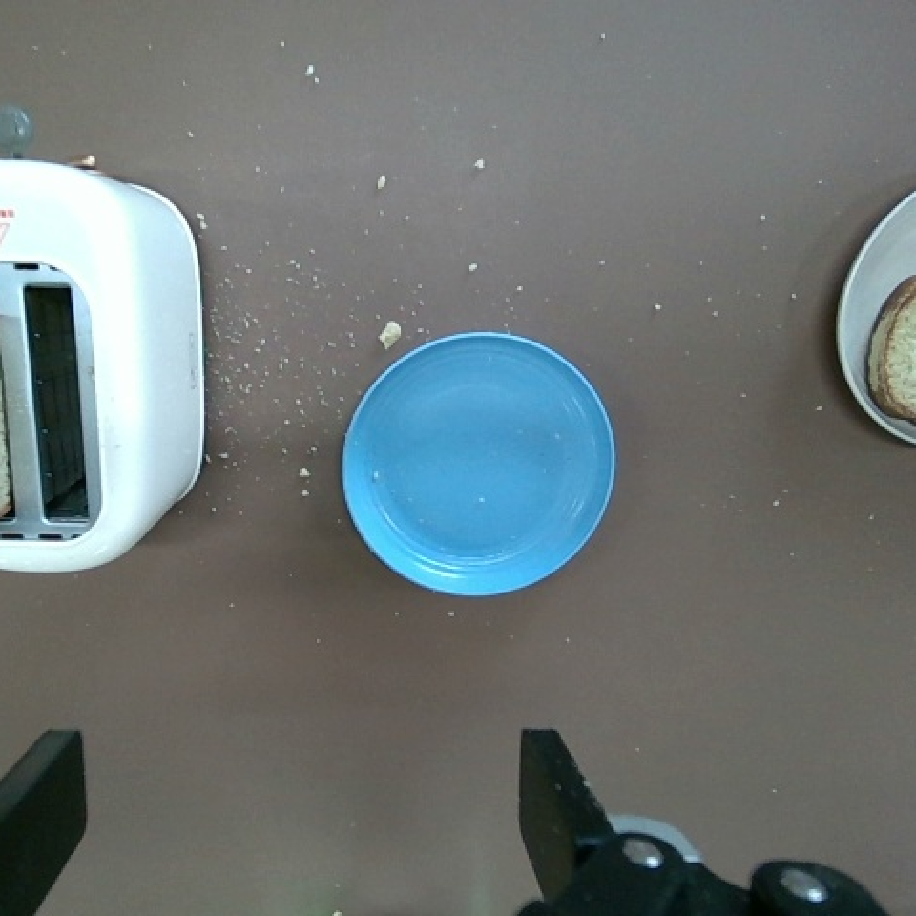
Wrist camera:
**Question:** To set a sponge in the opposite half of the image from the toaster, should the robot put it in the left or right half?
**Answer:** right

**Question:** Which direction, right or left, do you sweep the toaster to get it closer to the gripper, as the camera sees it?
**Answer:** right

